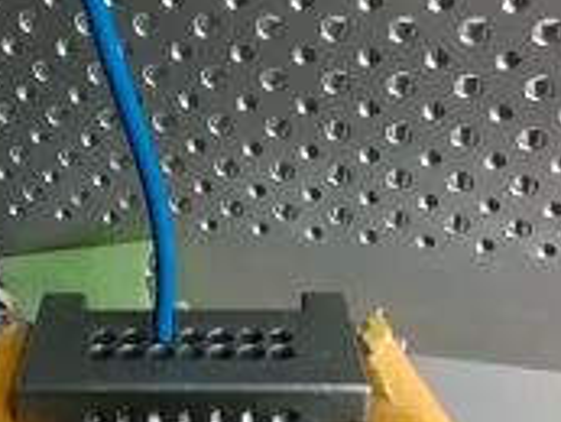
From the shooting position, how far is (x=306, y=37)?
30.4cm

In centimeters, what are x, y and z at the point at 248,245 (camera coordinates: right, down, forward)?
(-1.2, 1.3, 37.6)

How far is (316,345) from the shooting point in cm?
12.1

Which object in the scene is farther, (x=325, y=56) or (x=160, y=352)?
(x=325, y=56)

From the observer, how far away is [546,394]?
0.41 meters

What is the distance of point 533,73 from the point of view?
30.1 cm

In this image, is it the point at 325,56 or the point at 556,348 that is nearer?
the point at 325,56

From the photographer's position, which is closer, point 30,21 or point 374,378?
point 374,378

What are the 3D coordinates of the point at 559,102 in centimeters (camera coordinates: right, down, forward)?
(8.4, -3.3, 30.7)

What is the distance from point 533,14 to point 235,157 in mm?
110

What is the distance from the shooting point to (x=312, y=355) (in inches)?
4.69

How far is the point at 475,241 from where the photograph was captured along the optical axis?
35.4 cm

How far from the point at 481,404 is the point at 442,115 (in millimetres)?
157

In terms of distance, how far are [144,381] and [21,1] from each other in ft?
0.75

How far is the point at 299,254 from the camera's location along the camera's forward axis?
1.231ft

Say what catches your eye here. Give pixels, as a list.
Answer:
- blue cable [118, 82]

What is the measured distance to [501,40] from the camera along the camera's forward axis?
0.968 ft
